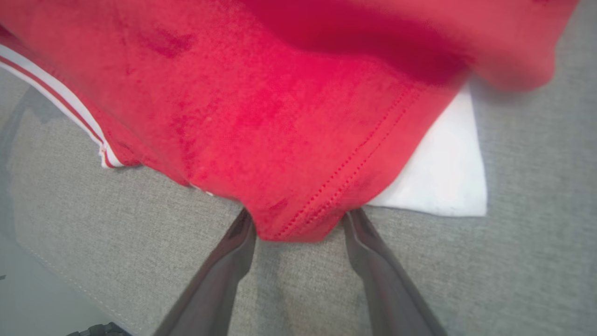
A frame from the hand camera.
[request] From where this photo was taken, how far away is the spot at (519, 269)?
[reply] around 7.7 centimetres
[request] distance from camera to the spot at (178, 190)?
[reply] around 13.4 centimetres
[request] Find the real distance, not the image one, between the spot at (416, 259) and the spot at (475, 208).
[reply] around 3.0 centimetres
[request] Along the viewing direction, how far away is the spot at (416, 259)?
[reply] around 8.7 centimetres
